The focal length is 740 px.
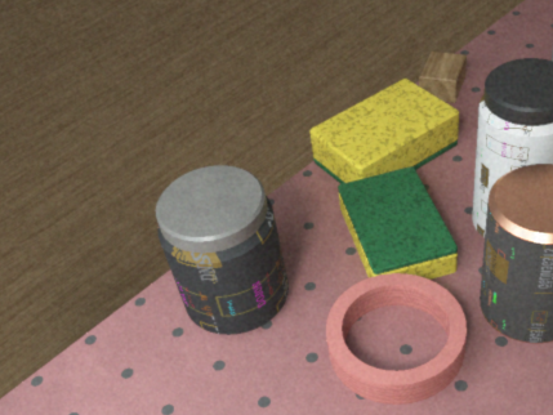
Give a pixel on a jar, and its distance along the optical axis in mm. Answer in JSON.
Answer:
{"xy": [523, 123], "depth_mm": 493}

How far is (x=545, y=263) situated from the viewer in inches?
17.69

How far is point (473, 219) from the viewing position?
0.593 meters

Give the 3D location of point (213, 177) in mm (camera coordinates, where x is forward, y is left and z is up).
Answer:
(530, 44, 21)

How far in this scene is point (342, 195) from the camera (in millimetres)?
611

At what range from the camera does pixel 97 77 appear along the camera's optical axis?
2.161 metres

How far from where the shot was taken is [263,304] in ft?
1.770

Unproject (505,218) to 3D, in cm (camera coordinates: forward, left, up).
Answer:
(45.3, -14.3, -0.7)

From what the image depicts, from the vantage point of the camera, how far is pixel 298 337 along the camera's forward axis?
54.6 centimetres

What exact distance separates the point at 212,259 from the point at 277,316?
0.094 metres

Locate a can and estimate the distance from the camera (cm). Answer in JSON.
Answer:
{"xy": [540, 250], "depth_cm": 44.3}

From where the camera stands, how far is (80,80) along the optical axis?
2.163 m

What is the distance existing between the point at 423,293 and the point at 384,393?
8.6cm

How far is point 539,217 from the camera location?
0.449 metres
